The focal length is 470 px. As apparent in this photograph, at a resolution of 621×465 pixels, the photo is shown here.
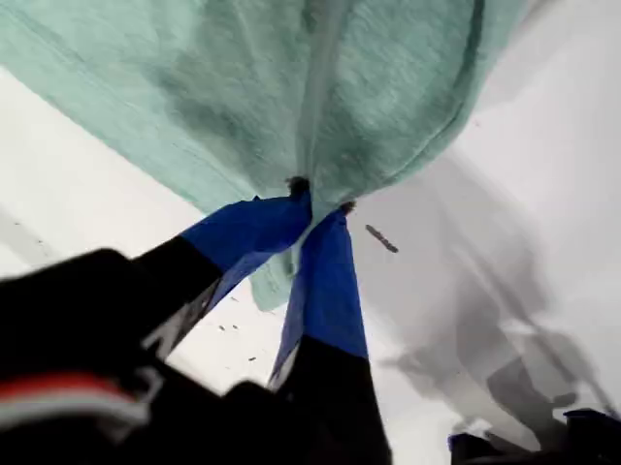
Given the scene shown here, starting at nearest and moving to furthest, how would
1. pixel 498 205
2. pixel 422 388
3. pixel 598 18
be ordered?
pixel 598 18
pixel 498 205
pixel 422 388

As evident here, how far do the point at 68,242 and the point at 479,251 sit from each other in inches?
8.22

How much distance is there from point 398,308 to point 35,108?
0.17 metres

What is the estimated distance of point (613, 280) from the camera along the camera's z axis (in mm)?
147

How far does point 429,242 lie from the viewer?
0.532 feet

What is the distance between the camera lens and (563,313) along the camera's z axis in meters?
0.16

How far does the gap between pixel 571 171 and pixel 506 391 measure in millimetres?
107

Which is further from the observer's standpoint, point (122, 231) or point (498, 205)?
point (122, 231)

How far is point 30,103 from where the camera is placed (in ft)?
0.66

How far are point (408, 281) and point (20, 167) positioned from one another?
0.19m

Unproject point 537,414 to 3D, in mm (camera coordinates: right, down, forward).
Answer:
(94, 75, 197)

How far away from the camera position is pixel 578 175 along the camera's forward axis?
129mm

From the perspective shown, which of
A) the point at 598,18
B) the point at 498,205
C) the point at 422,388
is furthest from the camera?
the point at 422,388

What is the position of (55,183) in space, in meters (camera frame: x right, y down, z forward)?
(-0.120, -0.023, 0.229)

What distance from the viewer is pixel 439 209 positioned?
15.2 cm

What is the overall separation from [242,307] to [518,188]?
0.476 ft

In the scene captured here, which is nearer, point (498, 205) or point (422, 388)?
point (498, 205)

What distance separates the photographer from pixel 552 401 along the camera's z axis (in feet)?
0.62

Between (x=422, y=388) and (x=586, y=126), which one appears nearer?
(x=586, y=126)

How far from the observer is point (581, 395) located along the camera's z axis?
7.16 inches

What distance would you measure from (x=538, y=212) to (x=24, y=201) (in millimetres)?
238

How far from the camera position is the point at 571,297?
0.515 feet

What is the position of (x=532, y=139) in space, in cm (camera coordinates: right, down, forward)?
(6.0, -2.5, 12.7)
